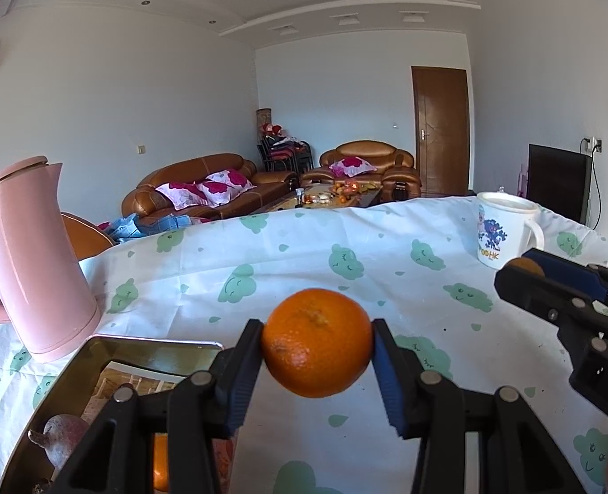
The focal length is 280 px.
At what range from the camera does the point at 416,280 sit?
1.027 ft

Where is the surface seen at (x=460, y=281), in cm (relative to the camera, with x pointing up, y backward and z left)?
(-4.2, -29.9, -19.4)

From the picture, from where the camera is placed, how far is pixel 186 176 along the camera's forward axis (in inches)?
104.31

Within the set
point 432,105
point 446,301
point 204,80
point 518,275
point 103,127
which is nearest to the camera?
point 518,275

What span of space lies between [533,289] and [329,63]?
4.630 m

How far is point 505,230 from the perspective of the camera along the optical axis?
0.942 feet

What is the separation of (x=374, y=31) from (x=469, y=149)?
2.402 m

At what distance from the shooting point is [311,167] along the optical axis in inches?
169.02

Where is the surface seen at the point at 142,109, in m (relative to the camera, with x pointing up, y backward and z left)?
(1.460, -2.249, 1.718)

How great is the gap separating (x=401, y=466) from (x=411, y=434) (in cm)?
10.2

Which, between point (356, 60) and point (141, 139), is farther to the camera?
point (356, 60)

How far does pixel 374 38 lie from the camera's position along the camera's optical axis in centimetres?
324.8

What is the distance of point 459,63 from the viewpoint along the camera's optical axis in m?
2.961

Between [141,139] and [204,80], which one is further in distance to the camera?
[204,80]

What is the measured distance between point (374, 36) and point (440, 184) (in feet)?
8.635

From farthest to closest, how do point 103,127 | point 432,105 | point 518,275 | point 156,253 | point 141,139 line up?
point 432,105 → point 141,139 → point 103,127 → point 156,253 → point 518,275

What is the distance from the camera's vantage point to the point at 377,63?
3415 mm

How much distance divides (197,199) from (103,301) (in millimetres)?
2116

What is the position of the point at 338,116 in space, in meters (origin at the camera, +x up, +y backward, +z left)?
(2.057, -3.932, -0.528)

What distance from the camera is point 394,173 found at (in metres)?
3.184

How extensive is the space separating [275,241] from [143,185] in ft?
8.231

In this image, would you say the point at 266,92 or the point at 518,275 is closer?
the point at 518,275

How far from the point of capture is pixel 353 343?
95 millimetres
